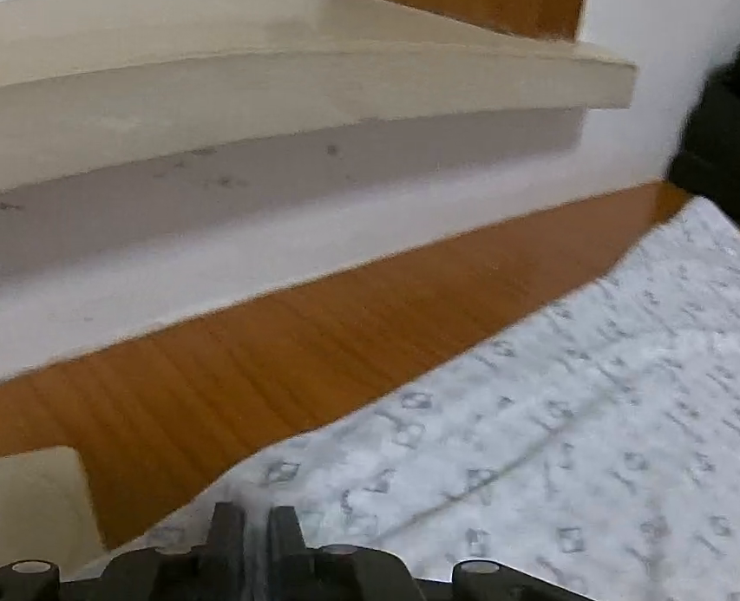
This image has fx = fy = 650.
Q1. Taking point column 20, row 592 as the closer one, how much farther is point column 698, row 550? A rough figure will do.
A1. Roughly 11cm farther from the camera.

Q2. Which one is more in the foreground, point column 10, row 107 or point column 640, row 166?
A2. Closer: point column 10, row 107

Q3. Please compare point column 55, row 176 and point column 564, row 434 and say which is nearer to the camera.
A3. Point column 55, row 176 is closest.

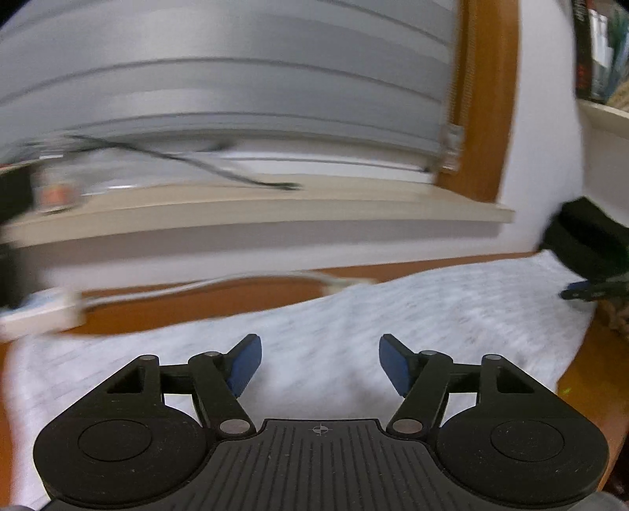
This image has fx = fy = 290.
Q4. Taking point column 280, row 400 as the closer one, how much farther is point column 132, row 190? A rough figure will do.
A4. Roughly 9cm farther from the camera.

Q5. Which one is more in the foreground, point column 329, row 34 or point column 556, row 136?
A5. Closer: point column 329, row 34

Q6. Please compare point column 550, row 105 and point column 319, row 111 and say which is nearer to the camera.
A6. Point column 319, row 111 is closest.

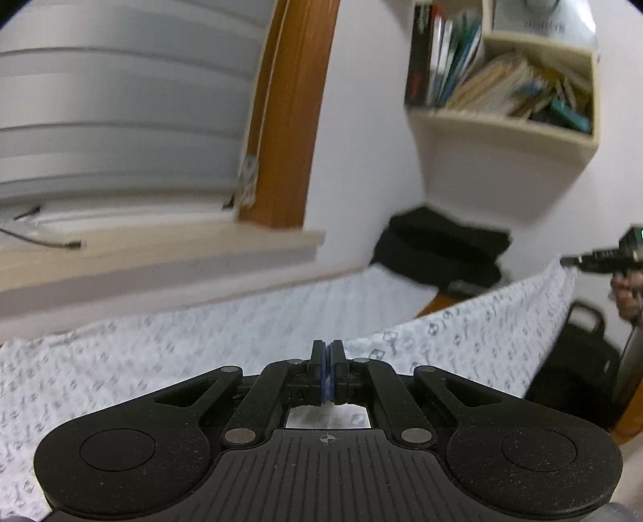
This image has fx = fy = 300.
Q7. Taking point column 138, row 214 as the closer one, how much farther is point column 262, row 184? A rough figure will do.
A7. Roughly 10cm farther from the camera.

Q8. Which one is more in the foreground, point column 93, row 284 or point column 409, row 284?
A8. Closer: point column 93, row 284

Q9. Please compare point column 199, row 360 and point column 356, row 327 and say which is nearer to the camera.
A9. Point column 199, row 360 is closest.

